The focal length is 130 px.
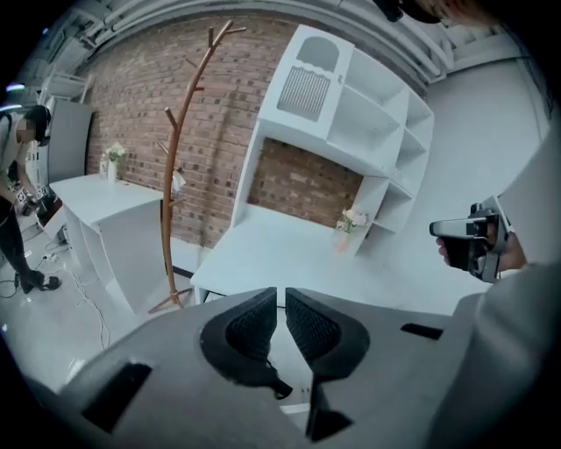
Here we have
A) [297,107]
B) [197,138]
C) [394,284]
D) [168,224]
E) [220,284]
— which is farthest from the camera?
[197,138]

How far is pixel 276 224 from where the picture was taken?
85.9 cm

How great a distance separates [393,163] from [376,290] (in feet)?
2.136

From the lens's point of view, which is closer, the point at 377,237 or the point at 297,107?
the point at 297,107

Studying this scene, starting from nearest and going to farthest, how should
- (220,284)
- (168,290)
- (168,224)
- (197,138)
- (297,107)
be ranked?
(220,284), (297,107), (168,224), (197,138), (168,290)

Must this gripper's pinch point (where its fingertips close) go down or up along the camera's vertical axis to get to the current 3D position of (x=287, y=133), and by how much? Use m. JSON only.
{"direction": "up", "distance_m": 0.480}

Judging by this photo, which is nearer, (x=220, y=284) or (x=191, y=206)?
(x=220, y=284)

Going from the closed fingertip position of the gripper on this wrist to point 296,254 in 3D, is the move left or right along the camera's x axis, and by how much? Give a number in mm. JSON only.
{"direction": "right", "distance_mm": 65}

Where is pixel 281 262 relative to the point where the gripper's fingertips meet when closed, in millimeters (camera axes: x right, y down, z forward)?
(-4, 93, 398)

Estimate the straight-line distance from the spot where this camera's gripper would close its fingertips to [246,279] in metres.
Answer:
0.303

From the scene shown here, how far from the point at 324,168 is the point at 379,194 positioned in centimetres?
38.3

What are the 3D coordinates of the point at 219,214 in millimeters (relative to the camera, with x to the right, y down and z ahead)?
(-441, -79, 904)

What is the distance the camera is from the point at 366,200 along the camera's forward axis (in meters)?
0.713

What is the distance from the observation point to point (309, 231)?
2.934 ft

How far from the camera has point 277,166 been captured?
2.649ft

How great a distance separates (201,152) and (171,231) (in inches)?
27.22

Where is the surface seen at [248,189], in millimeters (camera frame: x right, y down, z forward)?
(-188, -207, 747)

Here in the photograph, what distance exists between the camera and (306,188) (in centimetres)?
87.4

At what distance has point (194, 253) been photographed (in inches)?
38.80

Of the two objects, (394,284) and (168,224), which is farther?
(394,284)

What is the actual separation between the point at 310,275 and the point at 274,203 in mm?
560

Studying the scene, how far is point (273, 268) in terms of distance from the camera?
456 millimetres

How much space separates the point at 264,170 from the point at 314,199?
39.3cm

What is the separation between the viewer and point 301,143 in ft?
2.079

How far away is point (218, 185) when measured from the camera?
82.9 centimetres

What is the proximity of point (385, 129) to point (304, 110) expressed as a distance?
544 mm

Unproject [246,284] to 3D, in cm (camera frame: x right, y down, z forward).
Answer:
(-9.7, 16.9, 35.3)
